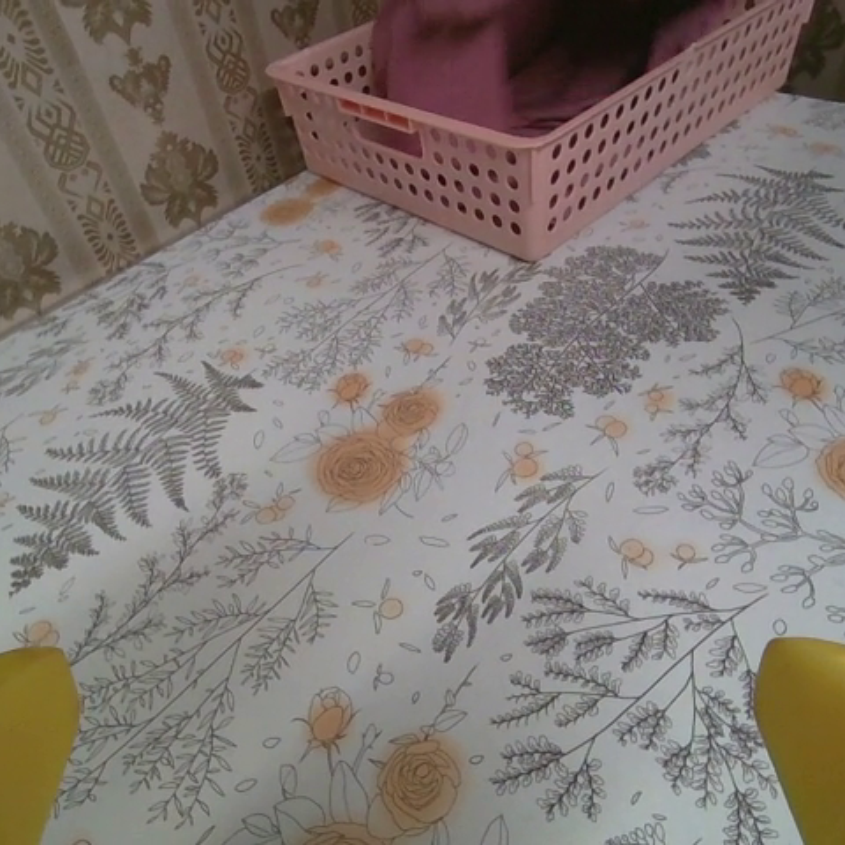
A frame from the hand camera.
Q: As seen in the frame, on which horizontal side of the fingertips is the pink basket at (536, 150)?
A. left
B. right
A: B
Q: If the fingertips moved straight toward the maroon t-shirt at (474, 53) and could travel 30 cm, would they fall short of it?
A. Yes
B. No
A: A
Q: Picture the gripper moving 76 cm forward the way it points: would its fingertips end up past the pink basket at (536, 150)?
A. No
B. Yes
A: B
Q: Considering only down and up in the image, which one brings the gripper closer to the pink basket at (536, 150)?
A. up
B. down
A: A
